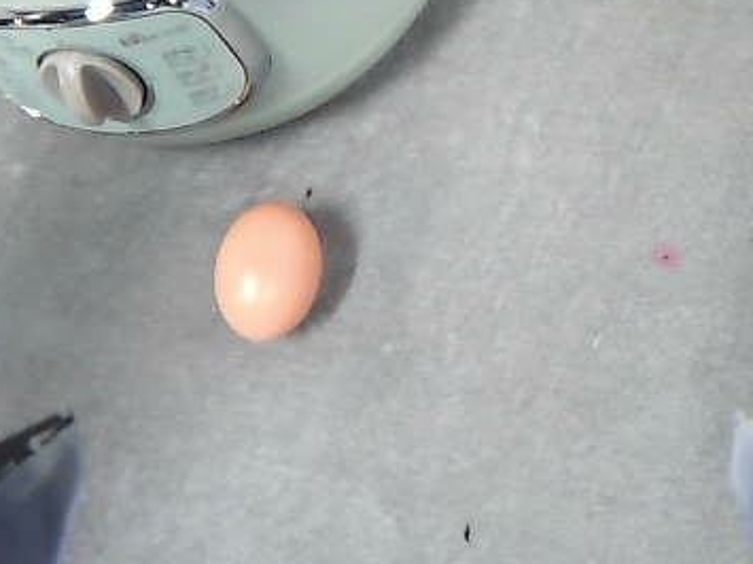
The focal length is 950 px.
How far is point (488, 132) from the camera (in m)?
0.416
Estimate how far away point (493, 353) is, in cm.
37.8
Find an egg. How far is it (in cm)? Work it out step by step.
Pixel: (268, 270)
Edges: (270, 202), (270, 340)
Apparent span = 340 - 202 = 138 px
True span ≈ 5.6 cm
Depth = focal length × true span / apparent span = 950 × 5.6 / 138 = 38.6 cm
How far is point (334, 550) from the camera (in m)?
0.362
